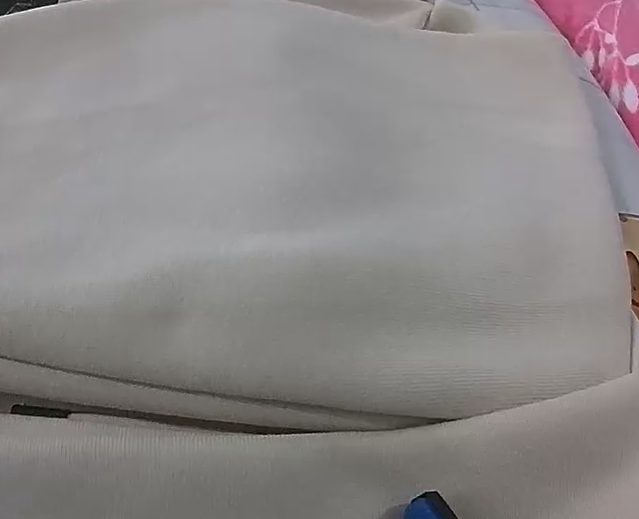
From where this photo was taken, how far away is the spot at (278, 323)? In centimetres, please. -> 11.8 cm.
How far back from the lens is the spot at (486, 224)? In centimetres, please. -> 15.0 cm.
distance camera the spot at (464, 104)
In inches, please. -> 7.5 in.
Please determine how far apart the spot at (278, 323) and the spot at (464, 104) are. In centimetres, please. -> 12.2 cm.
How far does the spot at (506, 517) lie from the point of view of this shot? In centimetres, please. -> 10.8 cm.
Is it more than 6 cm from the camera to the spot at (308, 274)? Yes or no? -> Yes.
